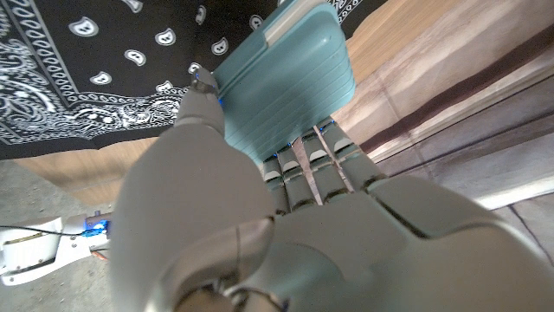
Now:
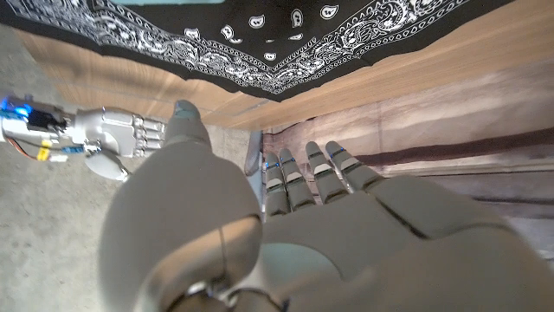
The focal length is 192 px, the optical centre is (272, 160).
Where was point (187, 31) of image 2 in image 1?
[159, 88]
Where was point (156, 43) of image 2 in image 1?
[138, 114]
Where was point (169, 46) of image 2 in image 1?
[151, 111]
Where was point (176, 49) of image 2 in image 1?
[159, 111]
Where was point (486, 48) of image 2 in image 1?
out of view
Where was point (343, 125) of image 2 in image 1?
[348, 111]
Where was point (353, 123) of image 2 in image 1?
[358, 104]
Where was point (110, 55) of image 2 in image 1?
[104, 145]
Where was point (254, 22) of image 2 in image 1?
[217, 48]
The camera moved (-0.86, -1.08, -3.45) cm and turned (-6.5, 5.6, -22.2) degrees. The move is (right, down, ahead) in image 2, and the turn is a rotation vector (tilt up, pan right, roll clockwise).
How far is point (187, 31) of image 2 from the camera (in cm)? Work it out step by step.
In image 1: (159, 88)
Lens distortion: small, but non-square pixels can throw off triangulation
Depth by eye ≈ 27.1 cm
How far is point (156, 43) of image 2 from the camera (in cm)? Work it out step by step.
In image 1: (138, 114)
Lens distortion: small, but non-square pixels can throw off triangulation
Depth by eye ≈ 31.4 cm
